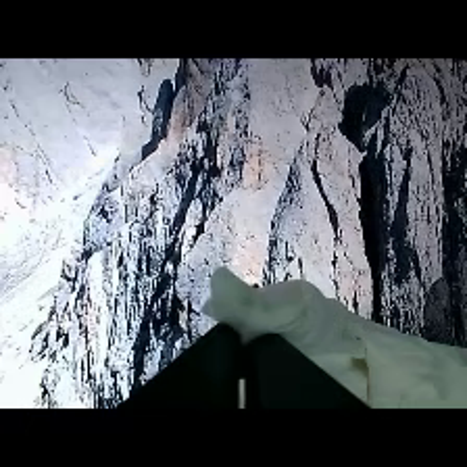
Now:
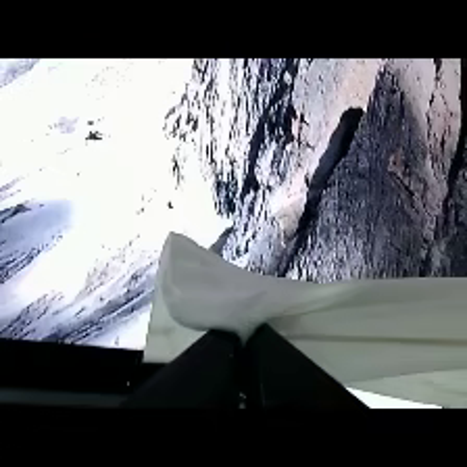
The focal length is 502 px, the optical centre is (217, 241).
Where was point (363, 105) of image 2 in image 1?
[259, 280]
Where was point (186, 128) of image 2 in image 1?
[56, 345]
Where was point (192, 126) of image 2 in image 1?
[63, 341]
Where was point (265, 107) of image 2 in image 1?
[148, 304]
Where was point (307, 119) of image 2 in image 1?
[196, 308]
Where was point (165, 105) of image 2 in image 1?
[31, 324]
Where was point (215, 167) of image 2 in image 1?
[94, 384]
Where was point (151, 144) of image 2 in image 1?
[14, 373]
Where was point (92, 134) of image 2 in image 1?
out of view
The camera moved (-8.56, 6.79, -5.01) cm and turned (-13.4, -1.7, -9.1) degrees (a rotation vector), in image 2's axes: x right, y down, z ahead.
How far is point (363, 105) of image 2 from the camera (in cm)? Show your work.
Same point in image 1: (259, 280)
Lens distortion: small
With the camera's turn undone = (259, 280) rotated by (13.4, 1.7, 9.1) degrees = (277, 170)
Parallax in x = 277 - 363 = -86 px
Pixels from centre = 277 - 217 = 60 px
Depth = (focal length × move right - pixels from centre × move ahead) / parallax = (502 × (-8.56) - 60 × (-5.01)) / (-86) = (-4297.12 - (-300.6)) / (-86) = -3996.52 / (-86) = 46.5 cm
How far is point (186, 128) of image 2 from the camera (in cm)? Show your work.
Same point in image 1: (56, 345)
Lens distortion: small
With the camera's turn undone = (56, 345) rotated by (13.4, 1.7, 9.1) degrees = (70, 201)
Parallax in x = 70 - 186 = -116 px
Pixels from centre = 70 - 217 = -147 px
Depth = (focal length × move right - pixels from centre × move ahead) / parallax = (502 × (-8.56) - (-147) × (-5.01)) / (-116) = (-4297.12 - 736.47) / (-116) = -5033.59 / (-116) = 43.4 cm
